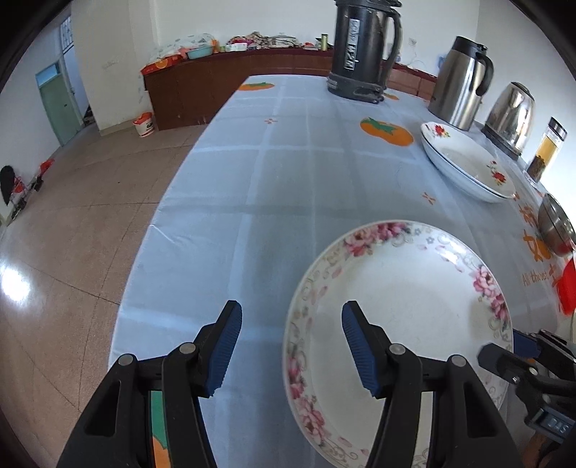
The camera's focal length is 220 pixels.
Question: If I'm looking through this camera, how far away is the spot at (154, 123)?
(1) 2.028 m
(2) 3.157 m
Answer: 1

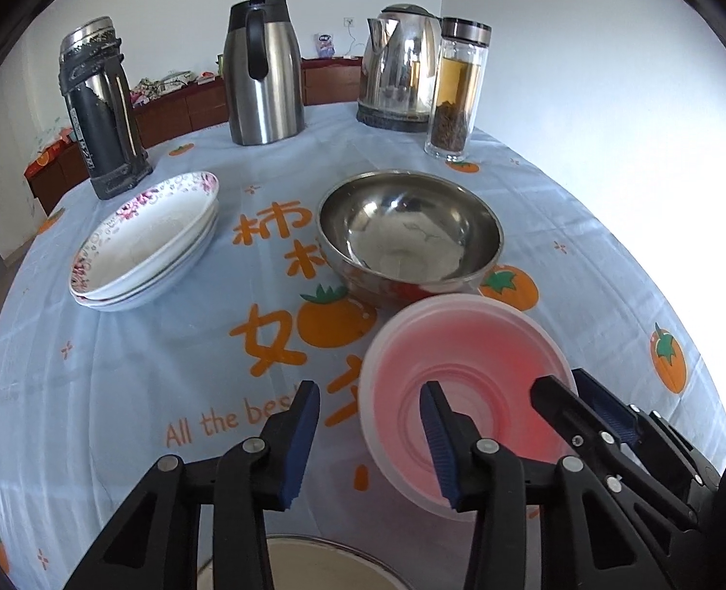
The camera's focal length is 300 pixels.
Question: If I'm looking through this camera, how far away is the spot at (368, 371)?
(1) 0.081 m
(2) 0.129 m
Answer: 2

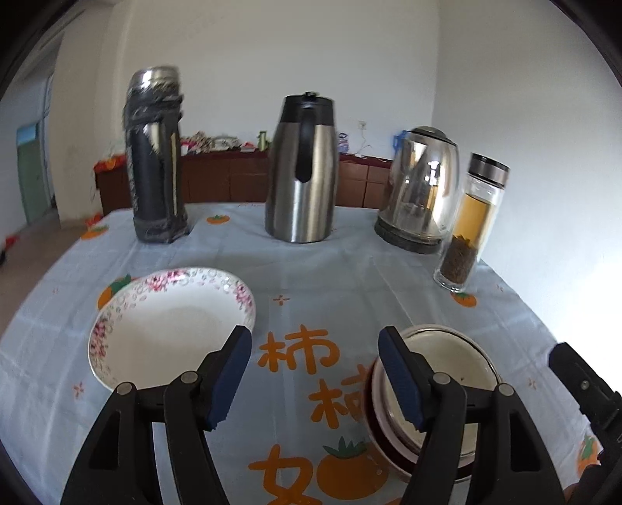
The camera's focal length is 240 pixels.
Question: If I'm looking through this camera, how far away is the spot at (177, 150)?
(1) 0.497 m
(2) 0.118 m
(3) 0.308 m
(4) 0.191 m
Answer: 3

